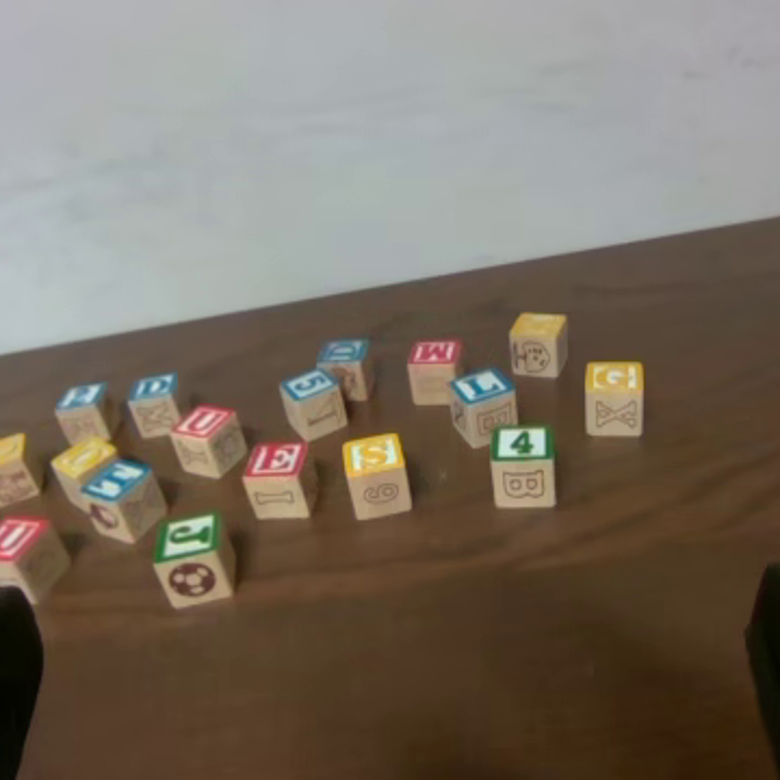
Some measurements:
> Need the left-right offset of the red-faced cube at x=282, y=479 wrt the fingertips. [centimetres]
left by 5.1 centimetres
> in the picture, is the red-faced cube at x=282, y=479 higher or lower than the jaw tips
higher
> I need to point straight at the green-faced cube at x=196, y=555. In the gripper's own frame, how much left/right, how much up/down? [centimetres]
left by 8.5 centimetres; down by 13.4 centimetres
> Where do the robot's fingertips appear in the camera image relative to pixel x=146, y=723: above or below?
above
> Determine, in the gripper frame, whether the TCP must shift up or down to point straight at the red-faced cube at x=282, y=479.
down
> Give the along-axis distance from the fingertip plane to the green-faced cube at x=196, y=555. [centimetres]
18.9 centimetres
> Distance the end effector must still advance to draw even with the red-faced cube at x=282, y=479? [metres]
0.238 metres
